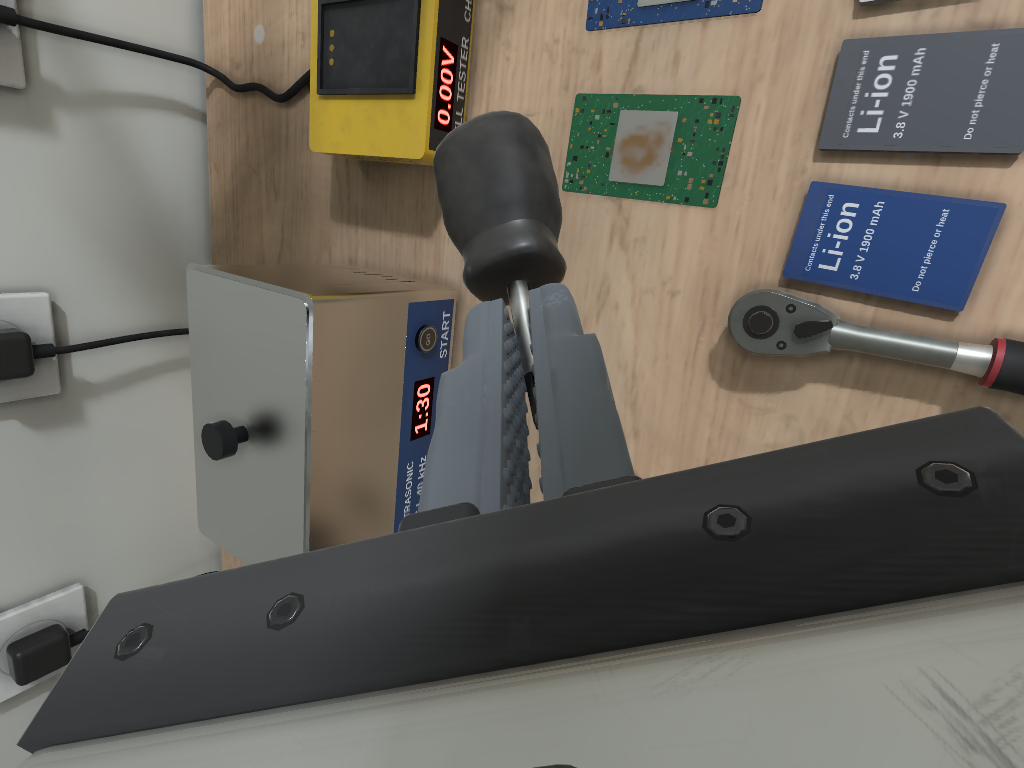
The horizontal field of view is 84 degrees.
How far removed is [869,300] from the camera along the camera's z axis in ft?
0.847

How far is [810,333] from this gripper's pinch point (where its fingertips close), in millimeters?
164

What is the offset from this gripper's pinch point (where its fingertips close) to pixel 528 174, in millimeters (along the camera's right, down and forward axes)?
(1, -40, -2)

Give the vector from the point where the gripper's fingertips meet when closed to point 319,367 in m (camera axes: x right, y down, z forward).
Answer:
(-0.105, 0.007, 0.147)

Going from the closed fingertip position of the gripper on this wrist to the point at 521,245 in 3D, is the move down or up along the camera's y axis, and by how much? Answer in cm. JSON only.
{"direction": "up", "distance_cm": 2.0}

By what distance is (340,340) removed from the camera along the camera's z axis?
1.005 feet

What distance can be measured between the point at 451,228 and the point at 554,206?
0.029 m

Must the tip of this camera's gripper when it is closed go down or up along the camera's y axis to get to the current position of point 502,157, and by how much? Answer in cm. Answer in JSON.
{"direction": "up", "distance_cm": 4.5}

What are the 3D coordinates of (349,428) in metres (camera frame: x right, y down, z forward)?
(-0.094, 0.026, 0.329)

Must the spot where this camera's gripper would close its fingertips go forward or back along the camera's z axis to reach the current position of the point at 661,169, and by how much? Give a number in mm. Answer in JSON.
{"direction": "forward", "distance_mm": 144}

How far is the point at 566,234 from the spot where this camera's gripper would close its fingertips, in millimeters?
199

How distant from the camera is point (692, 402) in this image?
31.1 cm

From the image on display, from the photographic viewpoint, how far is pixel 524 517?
0.066 metres

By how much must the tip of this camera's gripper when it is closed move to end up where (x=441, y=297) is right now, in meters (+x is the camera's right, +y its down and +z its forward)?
(-0.050, -0.041, 0.216)

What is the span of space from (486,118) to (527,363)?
0.231 feet

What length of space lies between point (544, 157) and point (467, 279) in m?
0.042

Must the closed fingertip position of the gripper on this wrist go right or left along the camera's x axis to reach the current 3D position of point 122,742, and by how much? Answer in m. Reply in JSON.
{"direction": "left", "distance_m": 0.044}

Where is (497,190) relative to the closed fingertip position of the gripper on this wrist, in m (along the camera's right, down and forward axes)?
(-0.007, -0.035, -0.003)

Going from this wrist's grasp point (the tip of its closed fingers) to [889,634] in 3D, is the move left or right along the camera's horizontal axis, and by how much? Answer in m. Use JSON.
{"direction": "right", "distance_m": 0.026}

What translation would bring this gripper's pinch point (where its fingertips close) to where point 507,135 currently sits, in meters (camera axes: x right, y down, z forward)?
(-0.005, -0.052, 0.002)
